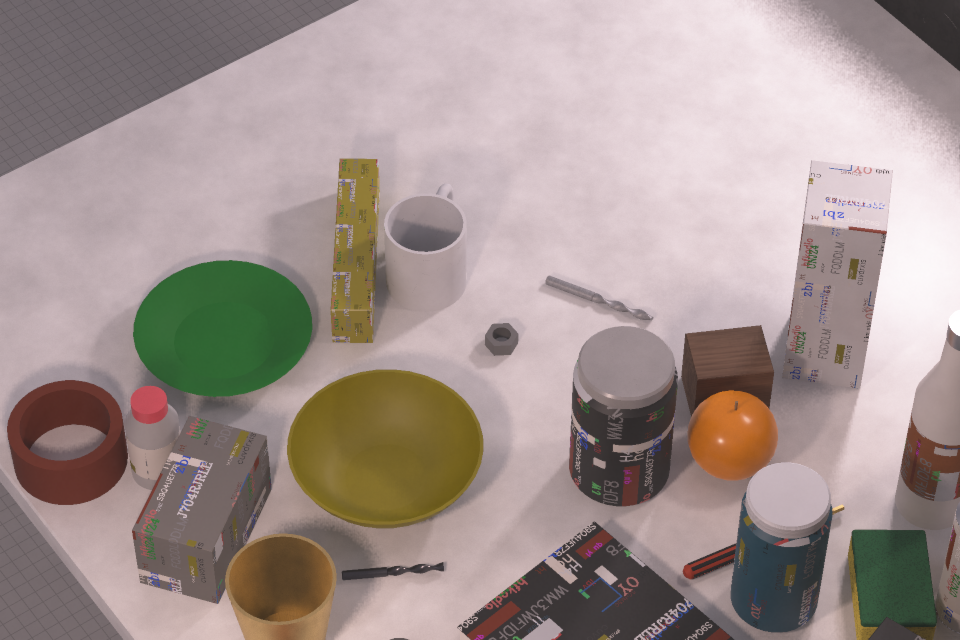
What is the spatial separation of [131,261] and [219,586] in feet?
1.259

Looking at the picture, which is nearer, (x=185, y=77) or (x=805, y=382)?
(x=805, y=382)

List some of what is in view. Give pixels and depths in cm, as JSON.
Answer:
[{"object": "box", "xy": [202, 509], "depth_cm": 223.6}, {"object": "bowl", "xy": [385, 448], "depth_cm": 236.7}]

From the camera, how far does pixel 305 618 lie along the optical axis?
7.054 ft

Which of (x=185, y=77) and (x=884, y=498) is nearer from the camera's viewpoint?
(x=884, y=498)

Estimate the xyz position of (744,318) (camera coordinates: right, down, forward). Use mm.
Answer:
(235, -1, 2468)

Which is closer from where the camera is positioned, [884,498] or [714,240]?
[884,498]

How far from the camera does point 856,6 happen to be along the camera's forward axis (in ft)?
8.958

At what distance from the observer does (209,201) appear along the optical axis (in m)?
2.558

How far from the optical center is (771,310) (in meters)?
2.474

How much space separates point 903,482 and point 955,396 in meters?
0.130

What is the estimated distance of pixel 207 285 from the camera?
8.120 feet

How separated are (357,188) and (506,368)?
224 mm

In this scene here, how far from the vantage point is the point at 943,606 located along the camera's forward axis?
88.15 inches

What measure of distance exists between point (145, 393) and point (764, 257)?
1.941ft

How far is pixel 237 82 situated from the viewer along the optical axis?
2659 millimetres

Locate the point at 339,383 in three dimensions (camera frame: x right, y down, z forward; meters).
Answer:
(-0.119, 0.054, 2.358)

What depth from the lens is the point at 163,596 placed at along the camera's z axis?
89.43 inches
